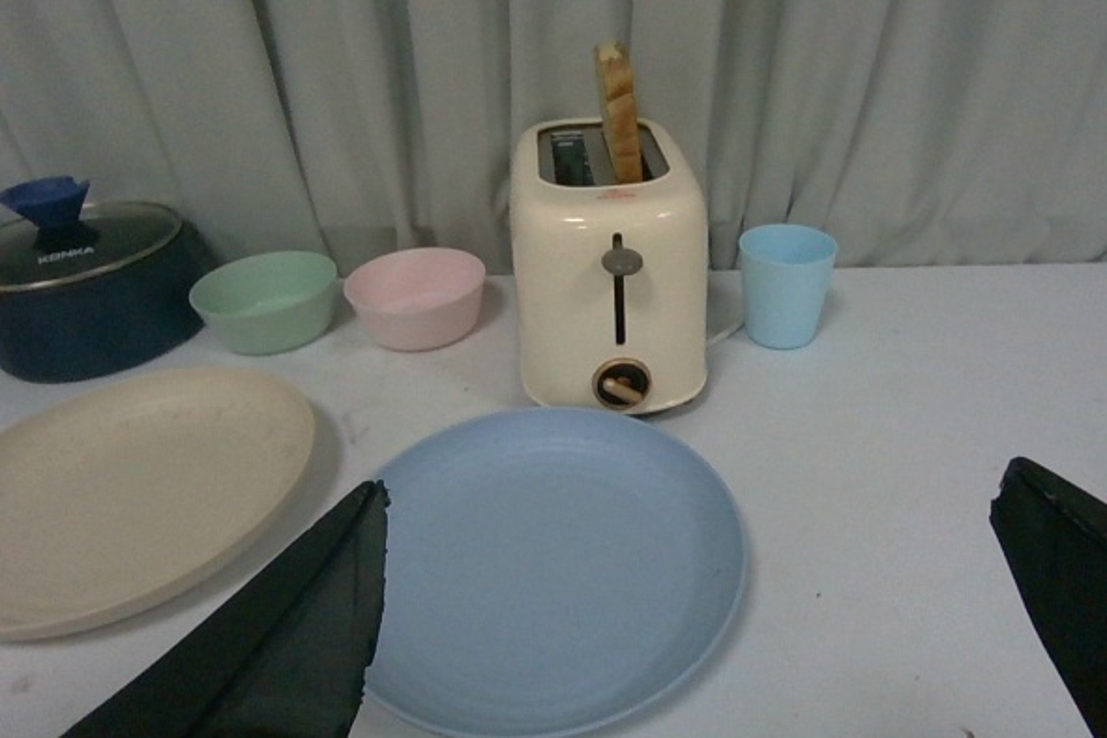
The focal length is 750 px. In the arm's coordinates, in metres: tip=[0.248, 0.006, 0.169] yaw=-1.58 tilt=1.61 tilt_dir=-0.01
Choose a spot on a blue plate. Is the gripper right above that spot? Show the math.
Blue plate: at (546, 562)
Going straight down, the gripper lands: below the picture
Offset right in the picture: about -0.046 m
Offset up in the picture: about 0.226 m
Picture right, in the arm's axes = (cos(yaw), sin(yaw)) = (cos(-1.58), sin(-1.58)) = (-0.009, -1.000)
Picture up, in the arm's axes = (-sin(yaw), cos(yaw)) = (1.000, -0.009)
Move = offset right * picture right + offset up * picture up = -0.046 * (-0.009, -1.000) + 0.226 * (1.000, -0.009) = (0.226, 0.044) m
New position = tip + move = (0.248, 0.006) + (0.226, 0.044) = (0.474, 0.050) m
Distance to move = sqrt(0.226^2 + 0.044^2) = 0.230 m
Lined up (within 0.02 m)? 0.230 >= 0.02, so no
